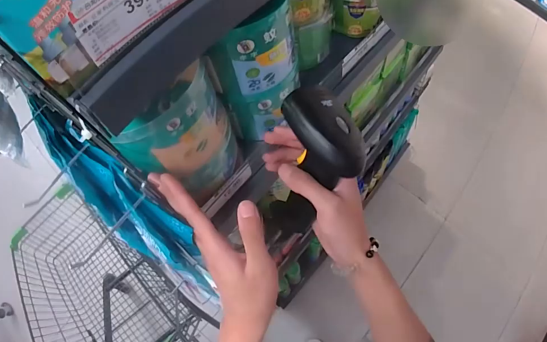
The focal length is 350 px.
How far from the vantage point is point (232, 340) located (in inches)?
12.35

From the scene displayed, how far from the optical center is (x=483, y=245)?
1.547 metres

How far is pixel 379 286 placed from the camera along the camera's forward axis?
34.4cm

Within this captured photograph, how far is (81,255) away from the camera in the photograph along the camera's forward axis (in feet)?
4.075

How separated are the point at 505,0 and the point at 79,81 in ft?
9.328

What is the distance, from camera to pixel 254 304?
0.972 feet

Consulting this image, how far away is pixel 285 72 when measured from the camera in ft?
1.366

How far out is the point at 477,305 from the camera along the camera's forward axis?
55.93 inches

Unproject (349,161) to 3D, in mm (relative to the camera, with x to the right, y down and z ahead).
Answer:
(69, -10, 311)

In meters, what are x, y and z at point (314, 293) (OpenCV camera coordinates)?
(0.175, 0.504, 1.382)

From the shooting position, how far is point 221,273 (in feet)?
0.980

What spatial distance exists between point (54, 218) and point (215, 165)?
106.0 centimetres

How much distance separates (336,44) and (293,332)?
1.227 m

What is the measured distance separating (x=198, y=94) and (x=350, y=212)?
18.2cm

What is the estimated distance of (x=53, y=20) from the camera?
0.501 feet

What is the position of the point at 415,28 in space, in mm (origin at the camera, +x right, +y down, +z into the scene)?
(390, -398, 847)
